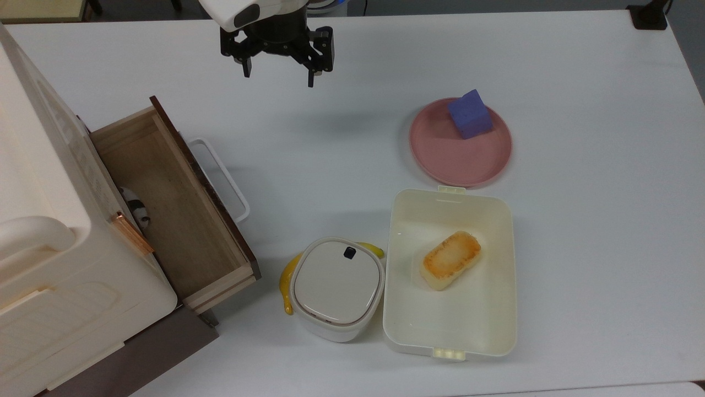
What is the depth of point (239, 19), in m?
0.518
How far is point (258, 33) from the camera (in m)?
0.587
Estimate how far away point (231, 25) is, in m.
0.519
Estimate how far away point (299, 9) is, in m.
0.565
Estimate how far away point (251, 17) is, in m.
0.527
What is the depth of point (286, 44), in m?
0.624
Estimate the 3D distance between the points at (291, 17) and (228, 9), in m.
0.083
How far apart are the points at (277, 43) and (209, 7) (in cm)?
13.4
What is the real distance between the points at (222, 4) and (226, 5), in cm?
0.4
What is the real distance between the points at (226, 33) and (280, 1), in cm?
12.9
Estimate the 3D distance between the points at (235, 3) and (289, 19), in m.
0.077
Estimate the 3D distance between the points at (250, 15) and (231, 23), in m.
0.023
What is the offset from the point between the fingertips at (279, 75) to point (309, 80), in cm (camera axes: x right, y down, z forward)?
4.6, 1.1, -1.7
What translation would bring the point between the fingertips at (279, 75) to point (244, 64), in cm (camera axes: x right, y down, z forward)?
-4.3, -0.7, -3.4
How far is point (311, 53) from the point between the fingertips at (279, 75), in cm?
6.9
